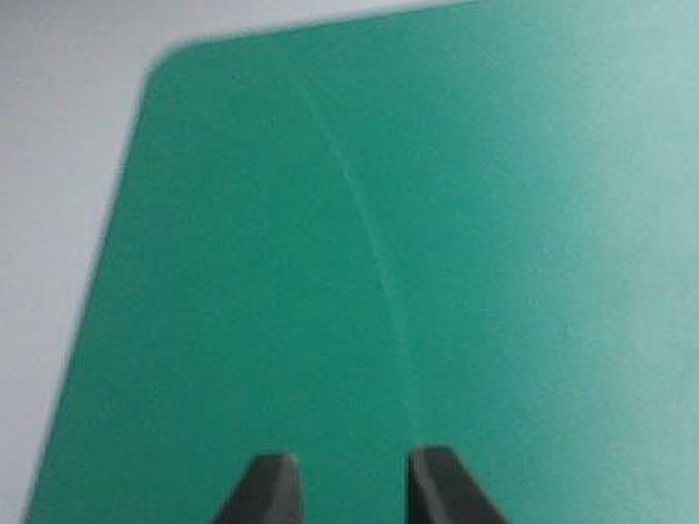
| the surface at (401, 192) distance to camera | 0.483 m |
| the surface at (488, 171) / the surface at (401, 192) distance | 0.046 m |
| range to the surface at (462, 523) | 0.094 m |
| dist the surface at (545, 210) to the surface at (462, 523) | 0.375 m |
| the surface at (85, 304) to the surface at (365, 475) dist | 0.190 m |
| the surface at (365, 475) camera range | 0.403 m |
